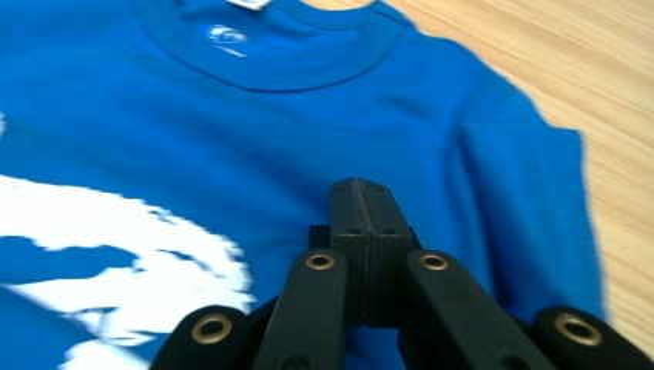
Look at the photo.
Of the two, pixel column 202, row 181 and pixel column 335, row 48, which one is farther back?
Pixel column 335, row 48.
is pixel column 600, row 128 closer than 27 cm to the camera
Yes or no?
Yes.
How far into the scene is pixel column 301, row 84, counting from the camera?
About 12.5 cm.
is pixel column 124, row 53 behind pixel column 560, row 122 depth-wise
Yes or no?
No.
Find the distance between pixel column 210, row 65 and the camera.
About 12.3 cm.
